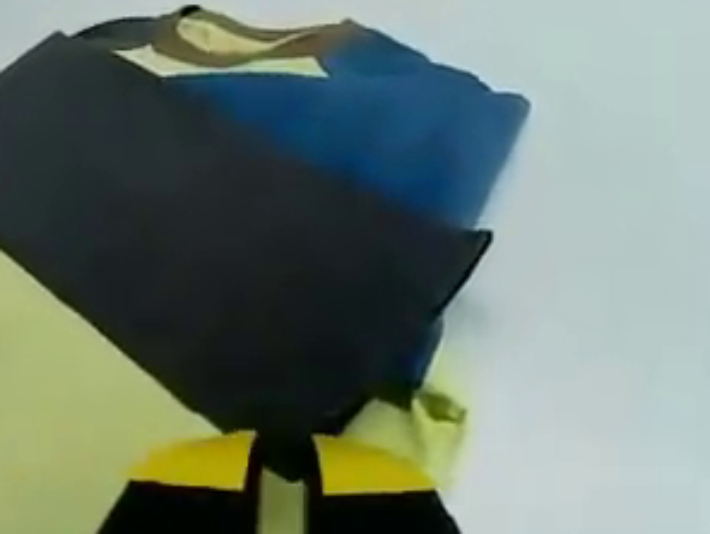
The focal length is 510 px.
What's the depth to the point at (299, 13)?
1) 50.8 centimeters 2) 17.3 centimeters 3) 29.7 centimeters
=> 3
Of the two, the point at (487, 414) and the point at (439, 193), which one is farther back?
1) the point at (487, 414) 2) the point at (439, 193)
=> 2
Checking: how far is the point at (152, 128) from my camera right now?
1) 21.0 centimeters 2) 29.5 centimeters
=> 1
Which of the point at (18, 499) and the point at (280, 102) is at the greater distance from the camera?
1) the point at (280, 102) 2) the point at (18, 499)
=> 1
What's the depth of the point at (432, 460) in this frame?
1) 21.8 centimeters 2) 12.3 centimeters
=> 2
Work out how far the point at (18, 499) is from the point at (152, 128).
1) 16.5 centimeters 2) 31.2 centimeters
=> 1
